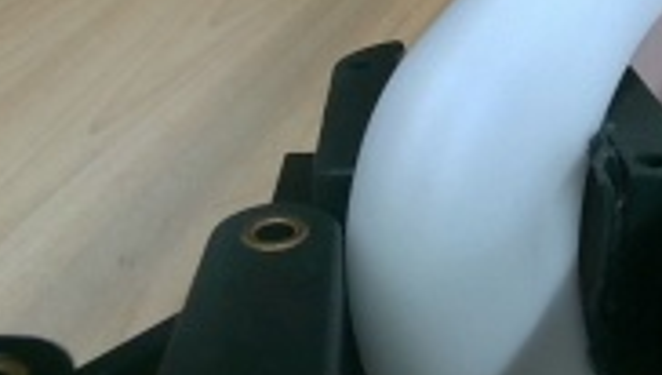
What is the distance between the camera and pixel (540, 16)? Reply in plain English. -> About 8.9 cm from the camera.
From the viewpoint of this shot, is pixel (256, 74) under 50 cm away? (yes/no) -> yes
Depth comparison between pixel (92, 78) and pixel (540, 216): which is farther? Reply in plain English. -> The farther one is pixel (92, 78).
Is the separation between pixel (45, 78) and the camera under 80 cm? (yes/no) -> yes
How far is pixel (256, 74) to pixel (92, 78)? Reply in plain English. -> Roughly 7.1 cm in a straight line.
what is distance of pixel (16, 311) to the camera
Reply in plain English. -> That's 30.9 cm.
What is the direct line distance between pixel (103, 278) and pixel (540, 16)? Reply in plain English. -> approx 26.0 cm
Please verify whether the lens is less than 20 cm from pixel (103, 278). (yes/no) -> no
